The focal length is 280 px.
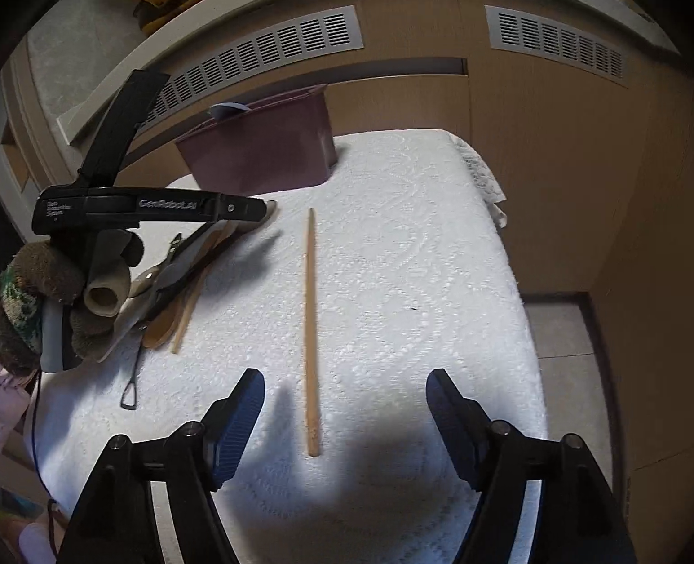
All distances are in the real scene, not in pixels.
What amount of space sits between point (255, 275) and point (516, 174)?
1.531 feet

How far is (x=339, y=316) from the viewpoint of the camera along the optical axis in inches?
6.70

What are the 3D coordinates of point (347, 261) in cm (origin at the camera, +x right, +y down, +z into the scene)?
(0.0, -1.5, 20.2)

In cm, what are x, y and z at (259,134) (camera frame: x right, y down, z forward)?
(-9.1, -15.7, 25.2)

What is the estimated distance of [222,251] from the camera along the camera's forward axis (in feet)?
0.790

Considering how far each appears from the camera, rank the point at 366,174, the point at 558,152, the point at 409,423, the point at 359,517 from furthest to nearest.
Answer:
the point at 558,152 > the point at 366,174 > the point at 409,423 > the point at 359,517

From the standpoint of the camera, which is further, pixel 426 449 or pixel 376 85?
pixel 376 85

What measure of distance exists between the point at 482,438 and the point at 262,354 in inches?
5.27

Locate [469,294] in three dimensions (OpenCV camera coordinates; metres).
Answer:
(0.076, 0.007, 0.161)

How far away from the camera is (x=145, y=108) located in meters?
0.107

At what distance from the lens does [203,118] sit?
0.418m

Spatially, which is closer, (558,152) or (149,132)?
(558,152)

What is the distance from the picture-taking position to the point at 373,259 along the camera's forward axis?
7.82 inches

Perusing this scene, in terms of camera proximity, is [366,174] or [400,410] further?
[366,174]

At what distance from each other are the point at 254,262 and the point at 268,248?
0.060 ft

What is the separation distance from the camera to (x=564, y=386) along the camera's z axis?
0.517 metres

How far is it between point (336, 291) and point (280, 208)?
140mm

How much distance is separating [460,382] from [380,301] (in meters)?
0.070

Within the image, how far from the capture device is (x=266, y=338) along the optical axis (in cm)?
17.0

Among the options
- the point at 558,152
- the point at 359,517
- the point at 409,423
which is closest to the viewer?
the point at 359,517

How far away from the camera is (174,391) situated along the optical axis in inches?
5.99

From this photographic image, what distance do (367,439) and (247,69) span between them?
51.8 centimetres

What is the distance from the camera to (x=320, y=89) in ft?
0.805
